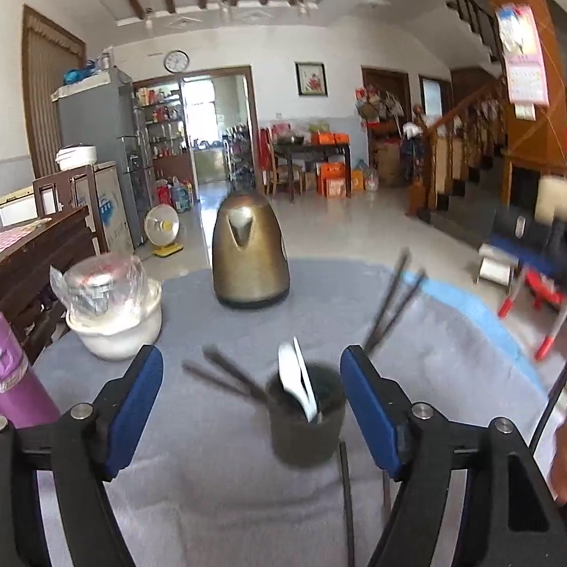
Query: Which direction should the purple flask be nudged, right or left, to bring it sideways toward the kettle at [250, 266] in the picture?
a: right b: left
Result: a
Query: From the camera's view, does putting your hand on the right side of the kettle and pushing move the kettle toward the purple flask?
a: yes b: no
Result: a
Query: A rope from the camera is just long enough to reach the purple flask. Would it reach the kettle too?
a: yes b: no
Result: b
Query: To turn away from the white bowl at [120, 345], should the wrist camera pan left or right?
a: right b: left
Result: a
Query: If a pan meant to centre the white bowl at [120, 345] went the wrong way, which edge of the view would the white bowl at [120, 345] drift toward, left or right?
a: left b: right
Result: a
